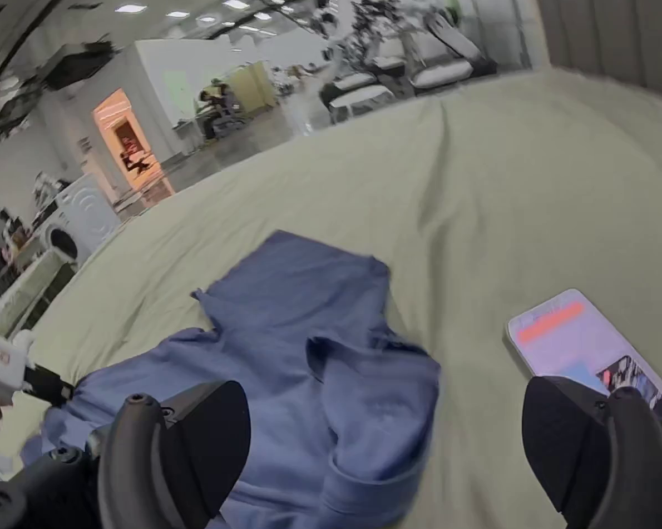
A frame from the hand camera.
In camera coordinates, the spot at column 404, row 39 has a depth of 3.30 m.
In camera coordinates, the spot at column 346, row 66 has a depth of 3.53 m.
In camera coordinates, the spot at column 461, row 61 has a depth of 2.01 m.
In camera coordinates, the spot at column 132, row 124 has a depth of 6.28 m.
